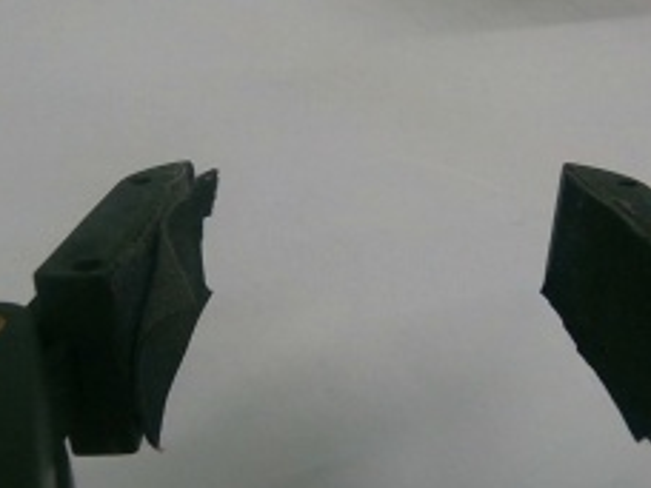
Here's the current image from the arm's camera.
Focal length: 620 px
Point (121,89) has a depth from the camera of 21.5 centimeters.
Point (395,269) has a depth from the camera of 17.2 centimeters.
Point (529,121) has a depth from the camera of 22.9 centimeters.
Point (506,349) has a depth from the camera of 15.8 centimeters.
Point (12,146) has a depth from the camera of 19.0 centimeters.
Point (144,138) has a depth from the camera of 19.9 centimeters.
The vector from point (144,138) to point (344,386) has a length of 10.6 centimeters.
